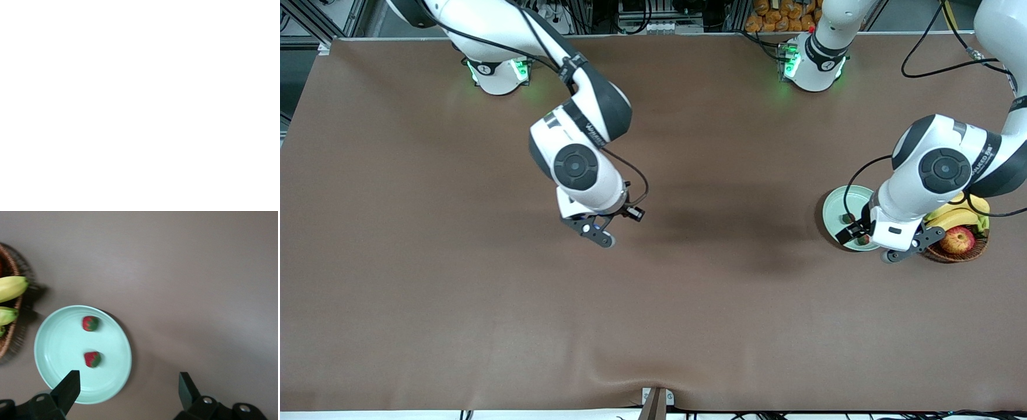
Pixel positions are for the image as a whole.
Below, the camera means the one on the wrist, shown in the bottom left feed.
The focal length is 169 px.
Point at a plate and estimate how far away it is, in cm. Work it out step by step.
Location: (58, 341)
Edges: (38, 328), (128, 378)
Size in pixels = sqrt((128 - 38)^2 + (378 - 328)^2) = 103 px
Actual size ≈ 20.1 cm
Depth = focal length * actual size / size in pixels = 169 * 20.1 / 103 = 33.0 cm
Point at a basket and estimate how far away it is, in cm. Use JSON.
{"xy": [8, 337], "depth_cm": 33.3}
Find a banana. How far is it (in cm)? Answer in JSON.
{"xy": [11, 287], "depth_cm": 28.7}
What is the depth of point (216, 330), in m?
0.313
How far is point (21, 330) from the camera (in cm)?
36.7
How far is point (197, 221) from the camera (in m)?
0.295
